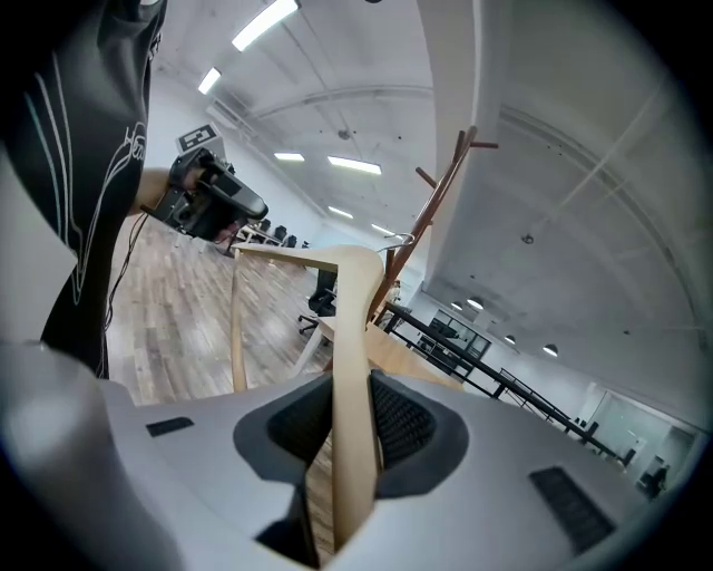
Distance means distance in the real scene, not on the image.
The Euclidean distance from the spot at (201, 253) to the spot at (293, 311) measures 2.08 m.
The distance from the camera to the spot at (506, 236) is 2.65 m.
The estimated depth of the spot at (293, 311) from the camera is 2.70 m.
The range offset of the spot at (360, 221) beyond the spot at (201, 253) is 3.86 m.
The spot at (274, 292) is at a depth of 2.95 m.
Of the spot at (344, 177) and the spot at (491, 205), the one sitting further away is the spot at (344, 177).
